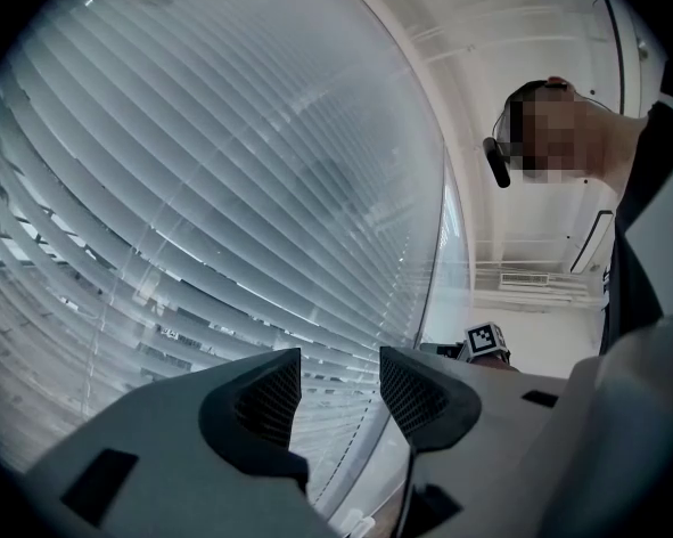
What's the spatial distance between the surface at (360,295) and the surface at (371,416)? Round it. 12 in
depth from camera for the surface at (358,128)
Round it. 10 in
Which of the surface at (325,203) and the surface at (371,416) is at the greater distance from the camera? the surface at (371,416)
